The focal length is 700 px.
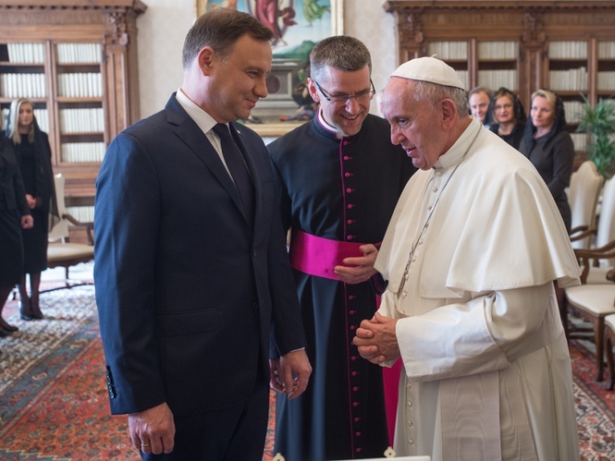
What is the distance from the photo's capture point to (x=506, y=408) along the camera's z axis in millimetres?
1706

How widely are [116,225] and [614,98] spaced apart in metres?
8.32

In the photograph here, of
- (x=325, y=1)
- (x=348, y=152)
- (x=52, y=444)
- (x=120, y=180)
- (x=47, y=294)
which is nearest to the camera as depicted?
(x=120, y=180)

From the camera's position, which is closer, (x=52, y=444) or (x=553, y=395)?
(x=553, y=395)

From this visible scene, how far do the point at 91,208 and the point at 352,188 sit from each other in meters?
6.36

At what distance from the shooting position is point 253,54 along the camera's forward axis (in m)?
1.67

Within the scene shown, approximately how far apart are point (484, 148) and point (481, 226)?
0.23 metres

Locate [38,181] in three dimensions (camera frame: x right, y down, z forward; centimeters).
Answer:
(-221, -40, 571)

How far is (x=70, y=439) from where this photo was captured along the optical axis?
342cm

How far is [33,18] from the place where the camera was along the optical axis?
25.8 ft

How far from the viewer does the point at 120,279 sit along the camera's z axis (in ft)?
4.96

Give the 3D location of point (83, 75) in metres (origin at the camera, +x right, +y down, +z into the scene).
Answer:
(-2.59, -1.80, 8.05)

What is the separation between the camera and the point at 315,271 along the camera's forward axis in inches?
96.4

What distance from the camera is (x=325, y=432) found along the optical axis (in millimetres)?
2403

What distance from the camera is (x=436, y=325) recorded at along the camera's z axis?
5.46 feet

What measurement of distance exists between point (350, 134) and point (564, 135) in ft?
9.89

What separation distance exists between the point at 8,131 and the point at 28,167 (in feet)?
1.06

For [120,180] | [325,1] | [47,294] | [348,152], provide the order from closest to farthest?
[120,180], [348,152], [47,294], [325,1]

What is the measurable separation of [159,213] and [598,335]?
10.5ft

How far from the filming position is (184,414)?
1.65m

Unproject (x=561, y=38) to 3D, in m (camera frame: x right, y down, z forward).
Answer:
(2.98, -2.26, 8.21)

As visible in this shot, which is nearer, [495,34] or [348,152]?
[348,152]
